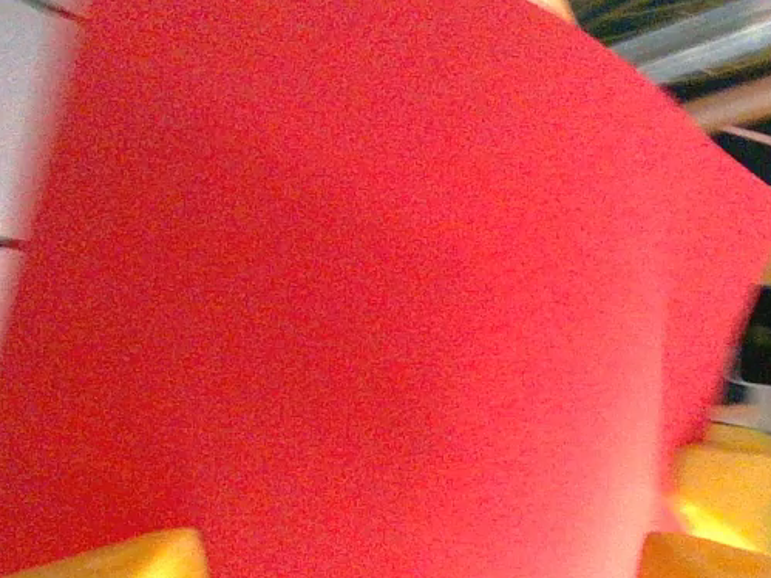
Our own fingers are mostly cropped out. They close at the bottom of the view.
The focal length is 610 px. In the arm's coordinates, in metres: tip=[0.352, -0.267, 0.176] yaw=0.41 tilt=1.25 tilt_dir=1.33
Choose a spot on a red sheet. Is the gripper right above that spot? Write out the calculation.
Red sheet: at (388, 272)
Going straight down, the gripper lands at: (320, 562)
Gap right in the picture: about -0.010 m, after correcting for the viewing angle (in raw pixels, the point is right of the landing spot)
Gap up in the picture: about 0.046 m
Picture right, in the arm's axes = (cos(yaw), sin(yaw)) = (cos(0.41), sin(0.41)) = (0.917, 0.399)
Picture up, in the arm's axes = (-sin(yaw), cos(yaw)) = (-0.399, 0.917)
Move = gap right * picture right + gap up * picture up = -0.010 * (0.917, 0.399) + 0.046 * (-0.399, 0.917) = (-0.028, 0.038) m
Goal = tip + move = (0.352, -0.267) + (-0.028, 0.038) = (0.324, -0.229) m
Distance to move = sqrt((-0.028)^2 + 0.038^2) = 0.047 m
Lined up (within 0.02 m)? 0.047 >= 0.02, so no
